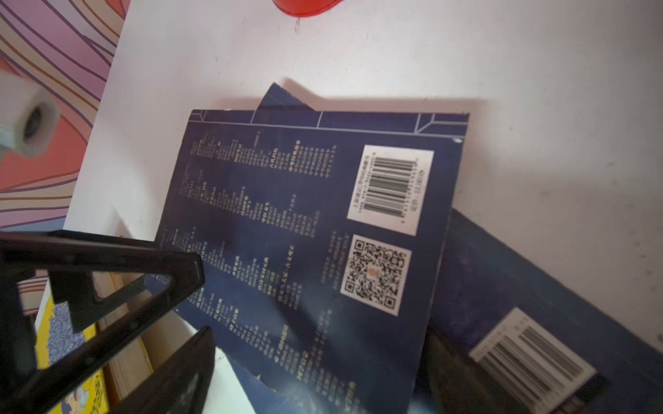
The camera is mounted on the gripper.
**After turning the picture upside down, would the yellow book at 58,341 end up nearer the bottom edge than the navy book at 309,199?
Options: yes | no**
no

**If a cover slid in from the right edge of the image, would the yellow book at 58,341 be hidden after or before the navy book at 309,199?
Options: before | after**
after

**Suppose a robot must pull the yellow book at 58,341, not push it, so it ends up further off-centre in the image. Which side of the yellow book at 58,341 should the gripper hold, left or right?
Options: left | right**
left

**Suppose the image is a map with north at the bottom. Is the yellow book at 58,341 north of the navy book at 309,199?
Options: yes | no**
yes

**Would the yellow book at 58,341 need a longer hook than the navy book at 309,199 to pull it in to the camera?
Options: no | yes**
yes

